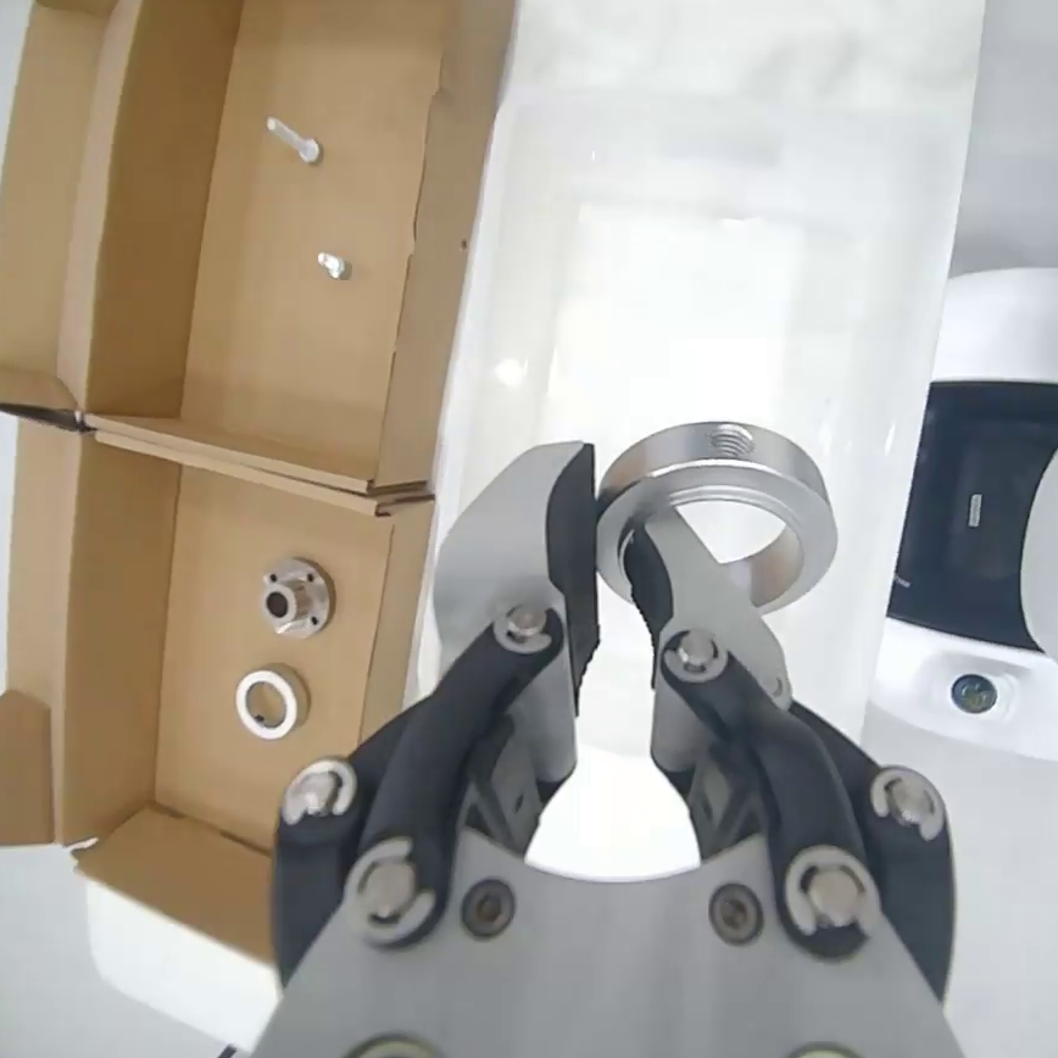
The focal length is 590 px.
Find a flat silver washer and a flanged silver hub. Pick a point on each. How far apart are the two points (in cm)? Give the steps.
Flat silver washer: pixel (273, 700), depth ≈ 41.6 cm
Flanged silver hub: pixel (298, 599), depth ≈ 38.5 cm
Offset across the image ≈ 8.7 cm
Depth offset = 41.6 − 38.5 = 3.1 cm
Distance = √(offset across the image² + depth offset²) = √(8.7² + 3.1²) = 9.2 cm
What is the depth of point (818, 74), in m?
0.320
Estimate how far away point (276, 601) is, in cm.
39.0
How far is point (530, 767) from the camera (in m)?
0.090
